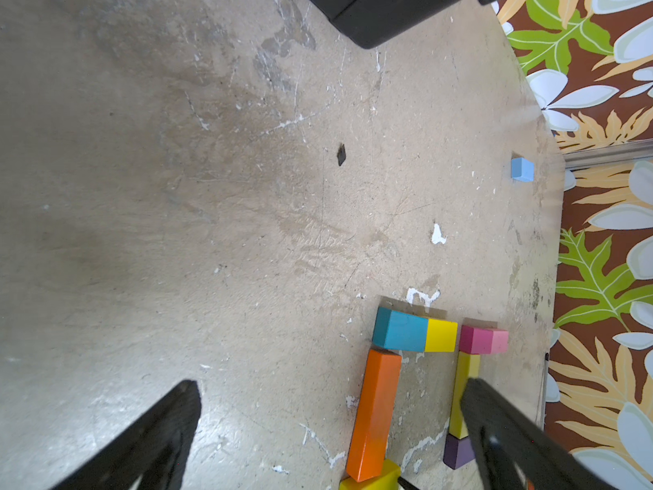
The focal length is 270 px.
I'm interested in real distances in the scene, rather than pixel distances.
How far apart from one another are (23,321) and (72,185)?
0.172 feet

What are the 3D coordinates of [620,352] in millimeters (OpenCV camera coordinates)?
(637, 217, 572)

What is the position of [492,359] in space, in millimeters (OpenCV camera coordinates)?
(248, 159, 400)

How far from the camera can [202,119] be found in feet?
0.48

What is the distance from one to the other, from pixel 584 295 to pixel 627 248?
13.1 centimetres

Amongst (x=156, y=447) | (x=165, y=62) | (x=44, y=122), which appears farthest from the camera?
(x=165, y=62)

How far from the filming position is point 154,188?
0.441 ft

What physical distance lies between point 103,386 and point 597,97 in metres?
0.82

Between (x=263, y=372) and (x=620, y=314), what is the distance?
31.79 inches

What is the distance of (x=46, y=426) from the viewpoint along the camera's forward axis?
0.379ft

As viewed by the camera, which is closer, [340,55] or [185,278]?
[185,278]

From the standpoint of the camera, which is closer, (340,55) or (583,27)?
(340,55)

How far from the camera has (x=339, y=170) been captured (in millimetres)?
206

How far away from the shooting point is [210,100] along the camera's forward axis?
14.9 cm

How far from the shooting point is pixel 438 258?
29.6 centimetres

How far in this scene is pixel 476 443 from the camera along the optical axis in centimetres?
9.1

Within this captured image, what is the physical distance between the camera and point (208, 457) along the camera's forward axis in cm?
15.5
